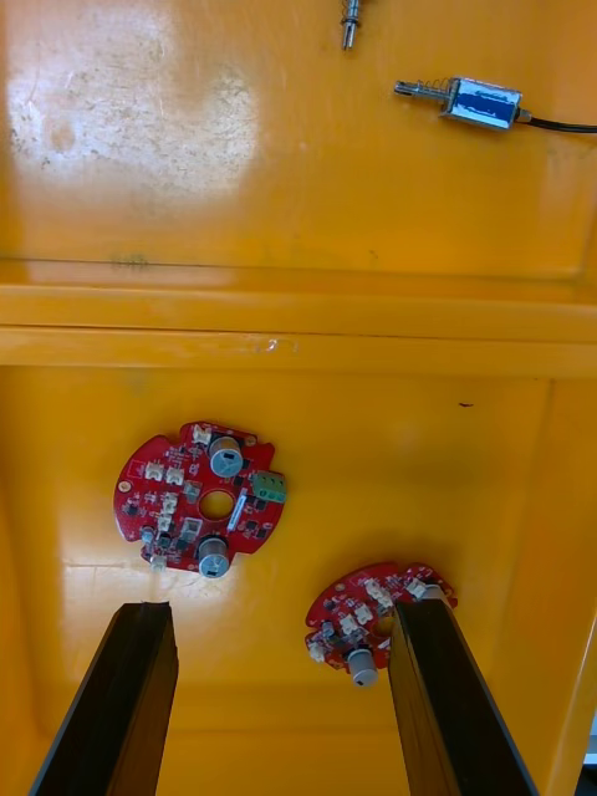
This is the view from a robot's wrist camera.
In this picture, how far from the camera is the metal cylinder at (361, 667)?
29.4 cm
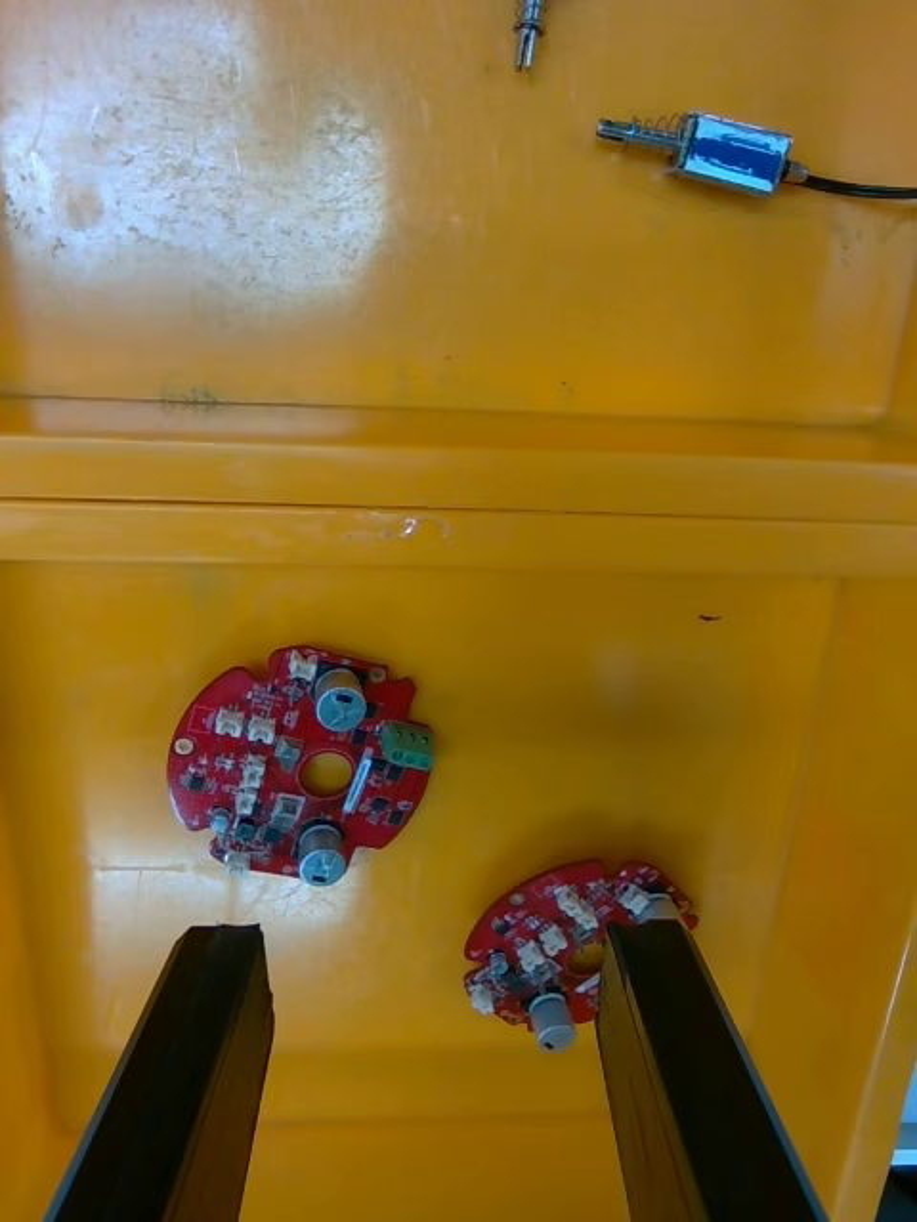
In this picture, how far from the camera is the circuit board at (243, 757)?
25.7 cm
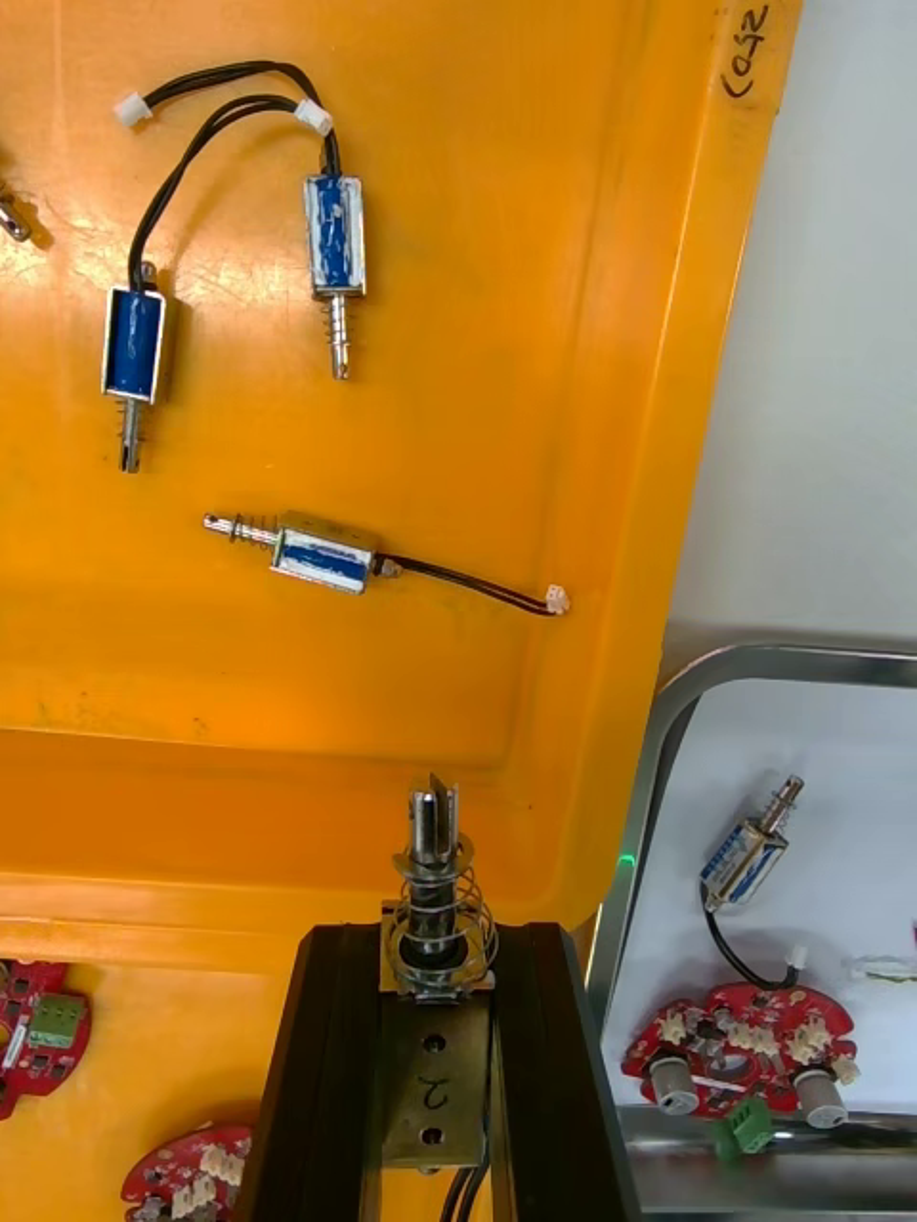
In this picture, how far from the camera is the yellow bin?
21.9 cm
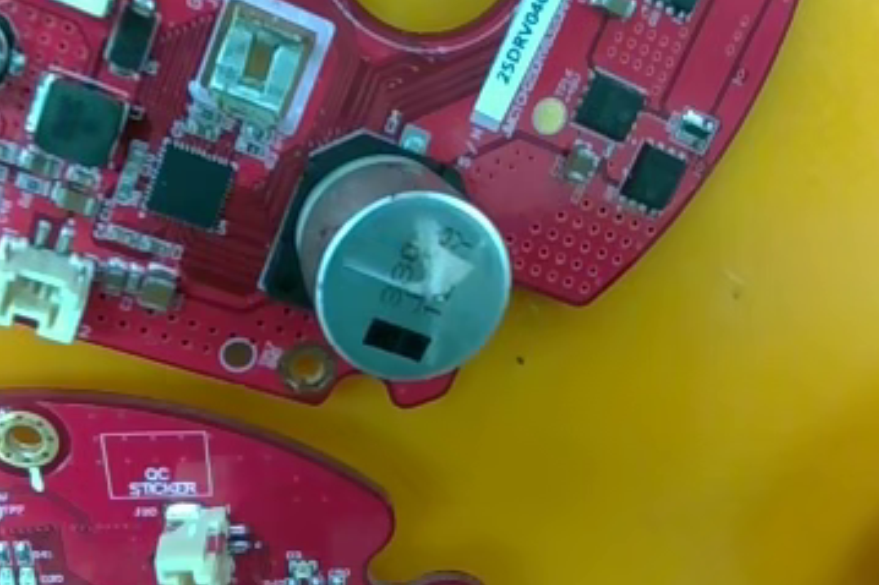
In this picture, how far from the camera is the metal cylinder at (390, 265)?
7.5 cm
